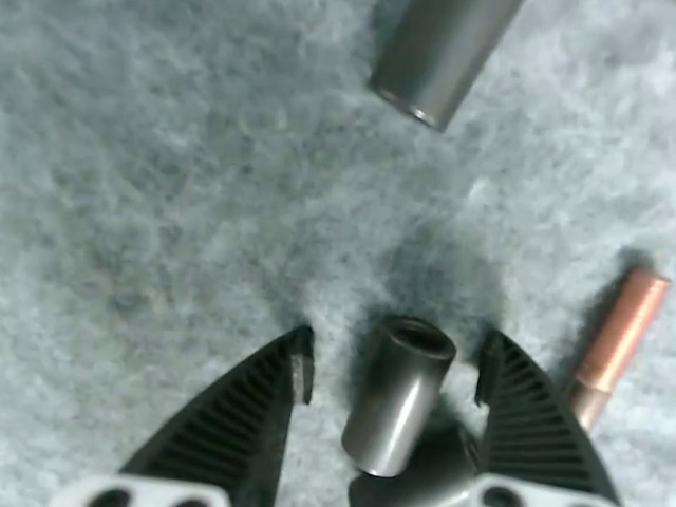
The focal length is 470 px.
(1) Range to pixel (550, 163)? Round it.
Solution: Approx. 10 cm
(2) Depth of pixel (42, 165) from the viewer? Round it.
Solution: Approx. 10 cm
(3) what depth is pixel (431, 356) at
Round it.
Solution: Approx. 10 cm
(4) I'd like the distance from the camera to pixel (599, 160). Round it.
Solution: Approx. 10 cm
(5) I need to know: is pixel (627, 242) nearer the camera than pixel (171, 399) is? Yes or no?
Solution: Yes
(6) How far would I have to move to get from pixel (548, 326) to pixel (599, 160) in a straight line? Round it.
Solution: Approx. 4 cm
